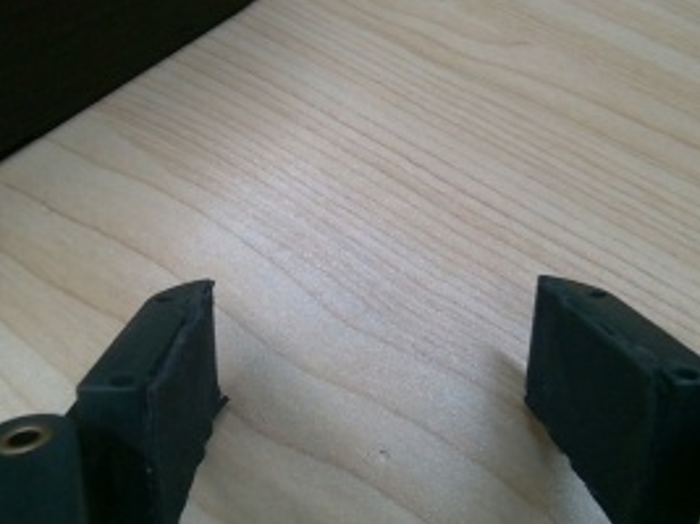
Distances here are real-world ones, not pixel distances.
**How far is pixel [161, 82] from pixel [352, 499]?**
11 cm

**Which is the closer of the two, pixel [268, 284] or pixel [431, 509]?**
pixel [431, 509]

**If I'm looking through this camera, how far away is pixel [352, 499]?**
10 cm

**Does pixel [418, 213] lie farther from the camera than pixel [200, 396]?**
yep

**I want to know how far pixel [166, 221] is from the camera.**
13 cm

